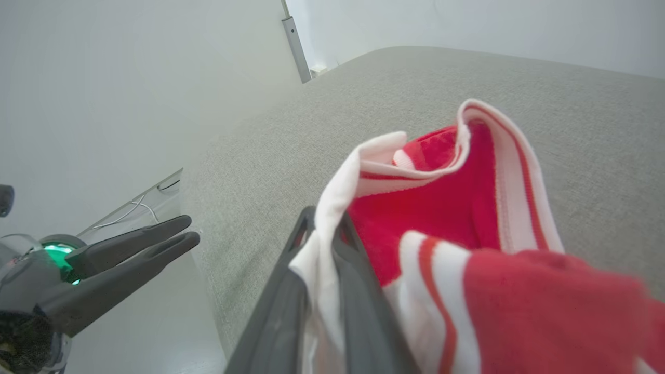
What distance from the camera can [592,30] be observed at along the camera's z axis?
36.3 cm

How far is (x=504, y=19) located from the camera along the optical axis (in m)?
0.454

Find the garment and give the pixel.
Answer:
[441, 208]

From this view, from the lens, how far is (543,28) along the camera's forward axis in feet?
1.360

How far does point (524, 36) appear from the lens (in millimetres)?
442

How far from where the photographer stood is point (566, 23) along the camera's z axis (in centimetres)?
38.5
